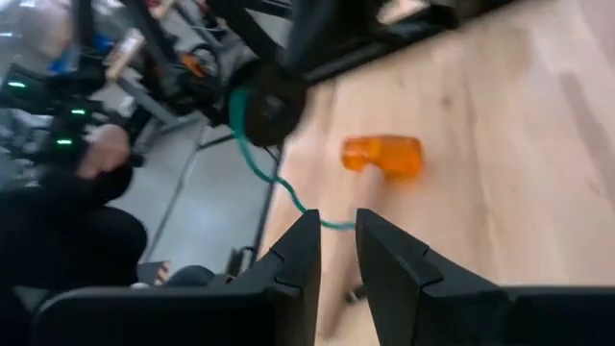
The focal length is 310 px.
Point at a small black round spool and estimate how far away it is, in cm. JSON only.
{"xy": [276, 87], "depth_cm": 23.3}
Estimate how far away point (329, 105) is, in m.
0.577
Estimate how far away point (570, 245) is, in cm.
26.2
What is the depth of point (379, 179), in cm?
38.4
